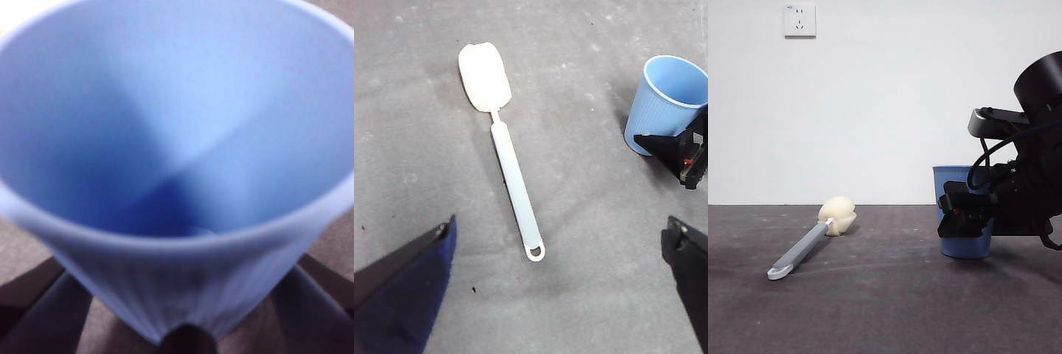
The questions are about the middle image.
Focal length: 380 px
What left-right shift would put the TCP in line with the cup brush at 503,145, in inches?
left 2.6 in
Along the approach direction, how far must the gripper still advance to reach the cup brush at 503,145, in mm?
294 mm
